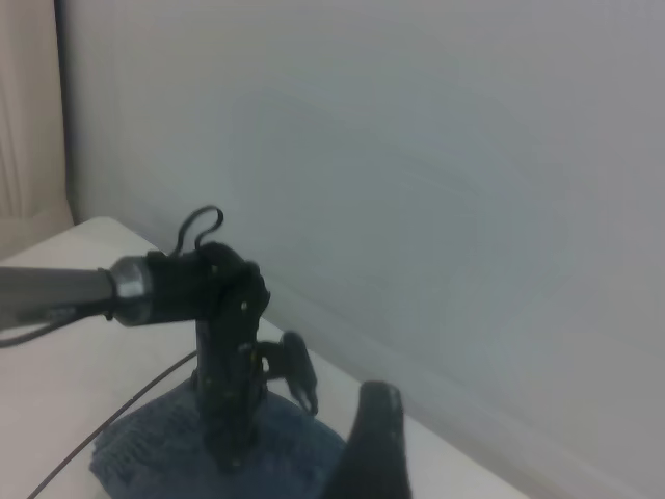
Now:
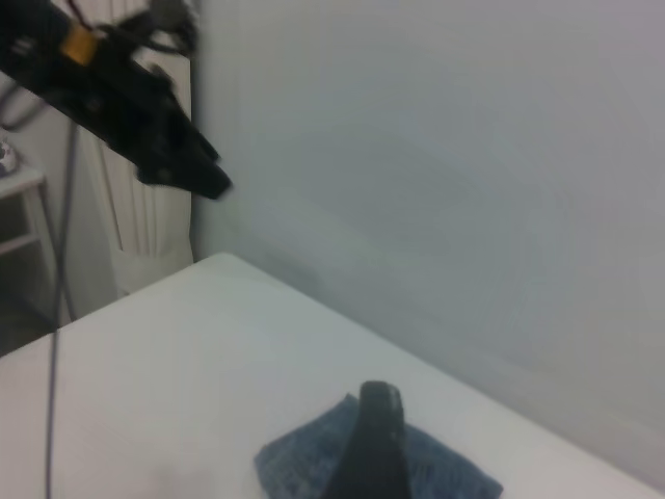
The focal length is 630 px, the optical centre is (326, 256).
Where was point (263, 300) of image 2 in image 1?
hidden
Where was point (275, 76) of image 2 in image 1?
[154, 14]
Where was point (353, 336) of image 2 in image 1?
hidden
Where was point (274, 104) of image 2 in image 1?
[155, 48]
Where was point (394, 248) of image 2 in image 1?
[296, 231]
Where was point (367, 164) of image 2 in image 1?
[264, 133]
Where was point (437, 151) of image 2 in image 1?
[345, 126]
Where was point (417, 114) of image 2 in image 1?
[321, 81]
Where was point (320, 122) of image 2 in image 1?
[209, 76]
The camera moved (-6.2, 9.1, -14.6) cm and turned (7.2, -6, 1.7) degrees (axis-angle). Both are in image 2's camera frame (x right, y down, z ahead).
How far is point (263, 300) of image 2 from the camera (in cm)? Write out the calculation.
Match in image 1: hidden, so can't triangulate
Estimated depth ≈ 111.0 cm
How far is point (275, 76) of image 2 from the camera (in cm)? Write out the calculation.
Match in image 1: (154, 14)
Lens distortion: small
Corrected for the turn = (154, 14) rotated by (-7.2, 6, -1.7) degrees = (223, 109)
Shift in x = 223 − 275 = -52 px
Pixels from centre = 223 − 326 = -103 px
Depth = (focal length × move right − pixels from centre × move ahead) / shift = (630 × (-6.2) − (-103) × (-14.6)) / (-52) = (-3906 − 1503.8) / (-52) = -5409.8 / (-52) = 104.0 cm
